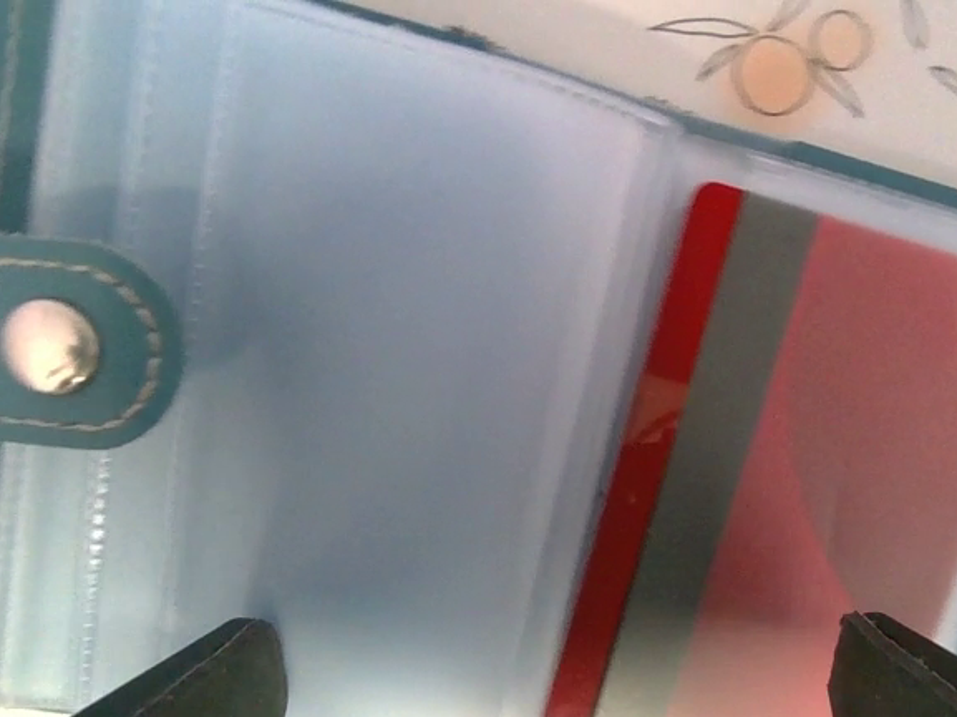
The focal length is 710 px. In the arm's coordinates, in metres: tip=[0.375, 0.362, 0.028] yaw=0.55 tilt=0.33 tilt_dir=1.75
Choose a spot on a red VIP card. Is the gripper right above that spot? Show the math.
Red VIP card: at (843, 347)
Spot straight below the gripper: (557, 627)
Offset right in the picture ~ 0.039 m
Offset up in the picture ~ 0.041 m
Picture right, in the arm's axes = (cos(yaw), sin(yaw)) = (cos(0.55), sin(0.55)) = (0.853, 0.523)
Picture up, in the arm's axes = (-sin(yaw), cos(yaw)) = (-0.523, 0.853)
Move = offset right * picture right + offset up * picture up = 0.039 * (0.853, 0.523) + 0.041 * (-0.523, 0.853) = (0.012, 0.055) m
Target = tip + move = (0.375, 0.362) + (0.012, 0.055) = (0.387, 0.417) m
Distance to move = sqrt(0.012**2 + 0.055**2) = 0.056 m
Lined up (within 0.02 m)? 0.056 >= 0.02, so no
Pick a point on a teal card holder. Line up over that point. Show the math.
Teal card holder: at (374, 206)
Spot straight below the gripper: (557, 627)
Offset right in the picture ~ -0.025 m
Offset up in the picture ~ 0.061 m
Picture right, in the arm's axes = (cos(yaw), sin(yaw)) = (cos(0.55), sin(0.55)) = (0.853, 0.523)
Picture up, in the arm's axes = (-sin(yaw), cos(yaw)) = (-0.523, 0.853)
Move = offset right * picture right + offset up * picture up = -0.025 * (0.853, 0.523) + 0.061 * (-0.523, 0.853) = (-0.053, 0.039) m
Target = tip + move = (0.375, 0.362) + (-0.053, 0.039) = (0.322, 0.401) m
Distance to move = sqrt((-0.053)**2 + 0.039**2) = 0.066 m
Lined up already (within 0.02 m)? 0.066 >= 0.02, so no
